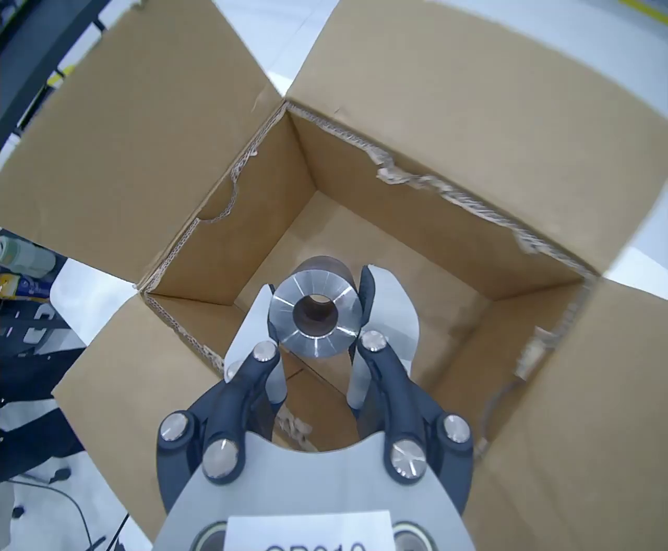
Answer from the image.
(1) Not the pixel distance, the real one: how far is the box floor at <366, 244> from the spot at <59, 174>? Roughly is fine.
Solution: 32 cm
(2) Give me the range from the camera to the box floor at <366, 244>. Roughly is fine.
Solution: 36 cm
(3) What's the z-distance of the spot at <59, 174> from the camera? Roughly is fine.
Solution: 16 cm
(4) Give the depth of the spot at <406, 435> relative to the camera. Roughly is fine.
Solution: 6 cm
